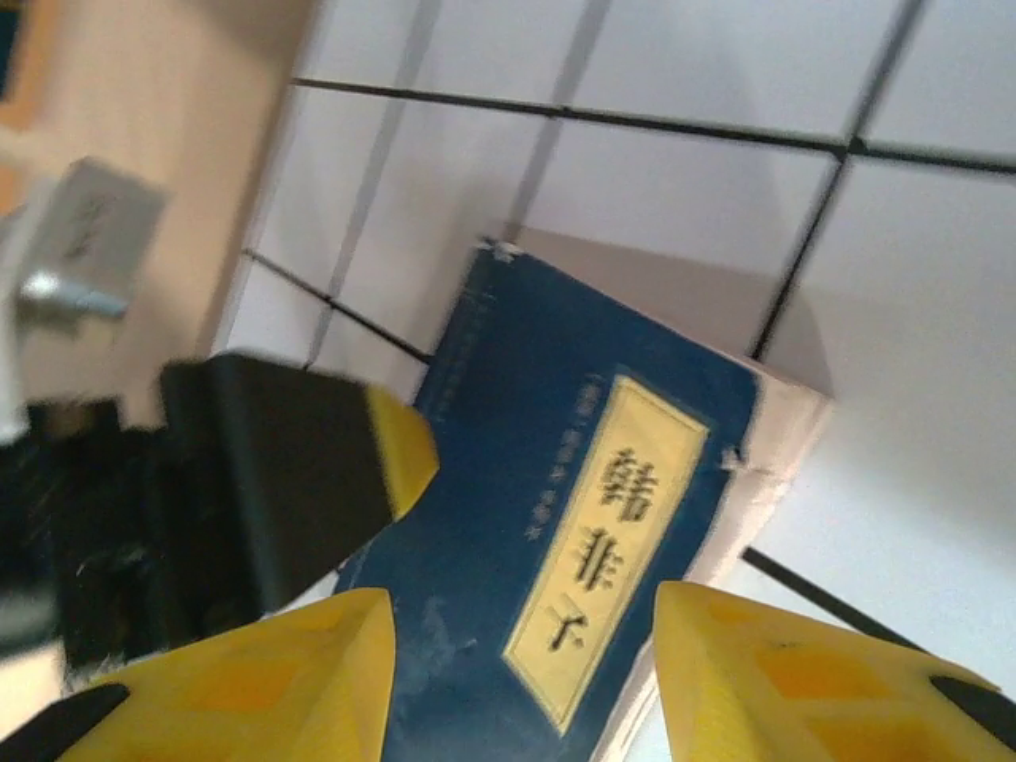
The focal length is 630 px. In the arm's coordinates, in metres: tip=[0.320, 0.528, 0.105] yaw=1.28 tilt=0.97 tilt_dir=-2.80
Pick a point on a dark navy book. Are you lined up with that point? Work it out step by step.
Dark navy book: pixel (588, 424)
Spot straight below the gripper: (745, 591)
Error right in the picture ~ -0.028 m
Error up in the picture ~ 0.043 m
Picture right, in the arm's axes = (cos(yaw), sin(yaw)) = (cos(1.28), sin(1.28)) = (0.287, 0.958)
Picture up, in the arm's axes = (-sin(yaw), cos(yaw)) = (-0.958, 0.287)
Move = error right * picture right + error up * picture up = -0.028 * (0.287, 0.958) + 0.043 * (-0.958, 0.287) = (-0.049, -0.014) m
New position = tip + move = (0.320, 0.528) + (-0.049, -0.014) = (0.271, 0.514) m
Length of the move = sqrt((-0.049)**2 + (-0.014)**2) = 0.051 m
Lined up (within 0.02 m)? 0.051 >= 0.02, so no
